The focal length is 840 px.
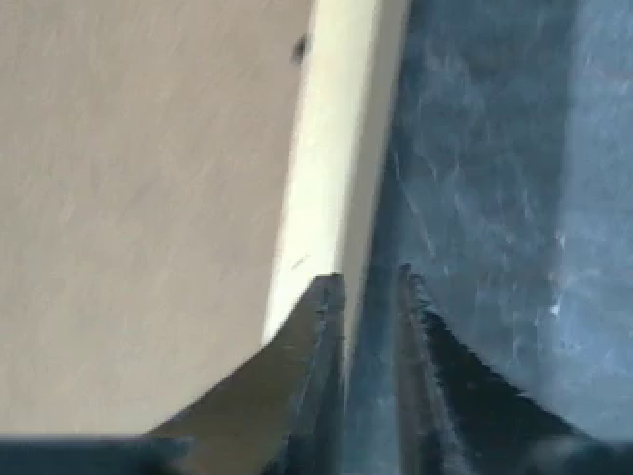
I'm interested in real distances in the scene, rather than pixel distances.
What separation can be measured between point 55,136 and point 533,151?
0.165m

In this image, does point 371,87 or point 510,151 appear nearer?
point 371,87

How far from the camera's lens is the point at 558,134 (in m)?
0.243

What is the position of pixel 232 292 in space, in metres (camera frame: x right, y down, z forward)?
(-0.028, 0.018, 0.289)

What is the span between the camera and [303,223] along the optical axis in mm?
257

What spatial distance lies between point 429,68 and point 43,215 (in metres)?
0.153

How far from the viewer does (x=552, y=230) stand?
254mm

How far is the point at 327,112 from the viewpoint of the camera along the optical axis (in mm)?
240

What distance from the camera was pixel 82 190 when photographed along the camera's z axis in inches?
11.80

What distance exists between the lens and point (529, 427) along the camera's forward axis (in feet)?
0.267

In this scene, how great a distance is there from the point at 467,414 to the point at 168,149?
0.684 ft

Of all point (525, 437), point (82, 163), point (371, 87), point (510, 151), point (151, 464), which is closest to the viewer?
point (151, 464)

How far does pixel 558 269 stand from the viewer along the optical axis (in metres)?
0.258

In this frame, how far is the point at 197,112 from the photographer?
268 millimetres

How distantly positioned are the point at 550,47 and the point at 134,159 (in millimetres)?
141

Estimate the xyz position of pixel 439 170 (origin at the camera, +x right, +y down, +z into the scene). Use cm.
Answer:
(4.0, -2.1, 26.4)

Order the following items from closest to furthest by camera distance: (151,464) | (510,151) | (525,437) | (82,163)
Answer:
(151,464) < (525,437) < (510,151) < (82,163)

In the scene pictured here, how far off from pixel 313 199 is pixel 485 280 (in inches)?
2.51

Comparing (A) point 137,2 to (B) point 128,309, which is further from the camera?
(B) point 128,309

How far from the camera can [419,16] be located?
9.82 inches

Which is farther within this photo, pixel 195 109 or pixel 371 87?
pixel 195 109

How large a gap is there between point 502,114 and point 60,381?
209mm

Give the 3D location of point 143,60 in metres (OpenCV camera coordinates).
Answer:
(-0.055, -0.057, 0.271)
